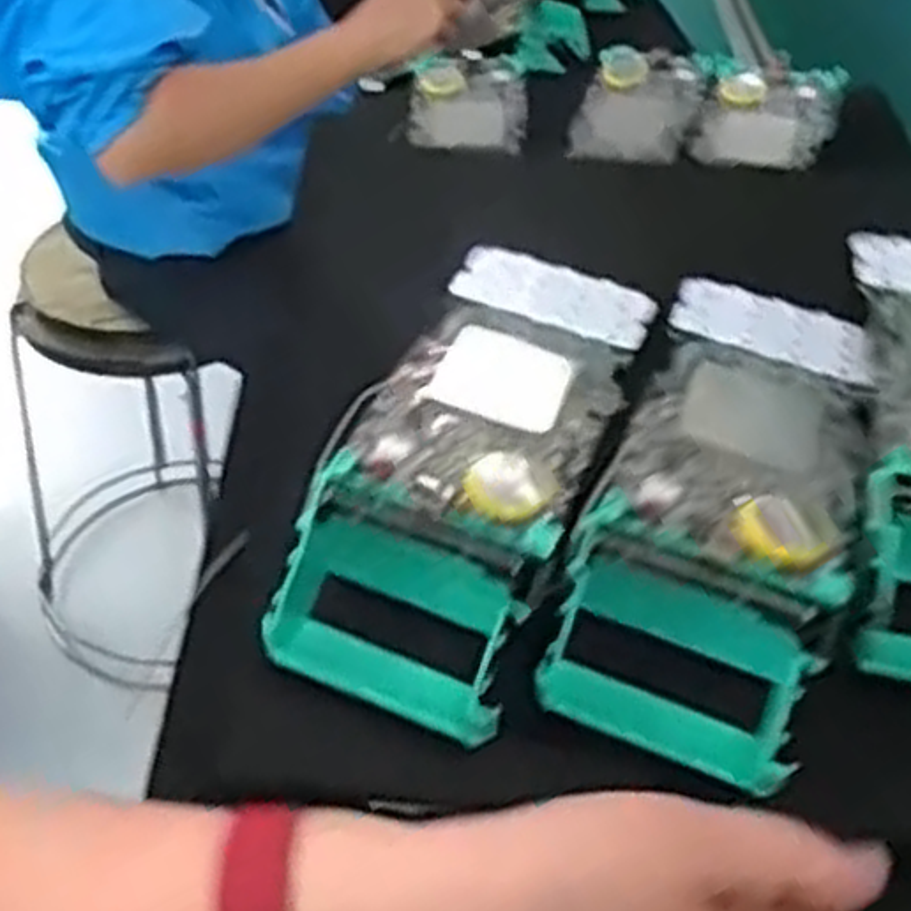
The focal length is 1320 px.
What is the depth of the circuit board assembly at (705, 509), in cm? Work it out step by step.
Opposite edges: (815, 310), (657, 758)
Real span ≈ 14.8 cm
Span in pixels = √((815 − 657)² + (758 − 310)²) = 475 px
Depth = focal length × real span / span in pixels = 1320 × 14.8 / 475 = 41.1 cm
